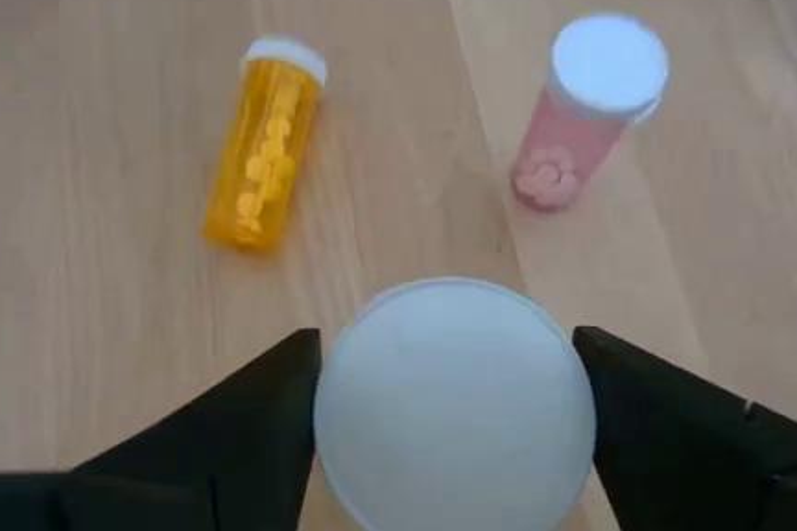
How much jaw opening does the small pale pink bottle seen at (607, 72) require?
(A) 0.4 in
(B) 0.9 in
B
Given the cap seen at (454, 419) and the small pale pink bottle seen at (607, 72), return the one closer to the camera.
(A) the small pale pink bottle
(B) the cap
B
